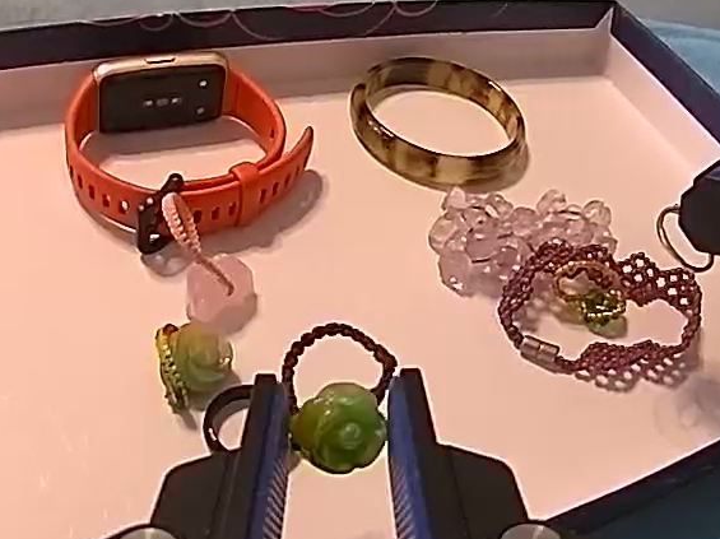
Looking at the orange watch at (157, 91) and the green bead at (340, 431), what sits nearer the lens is the green bead.
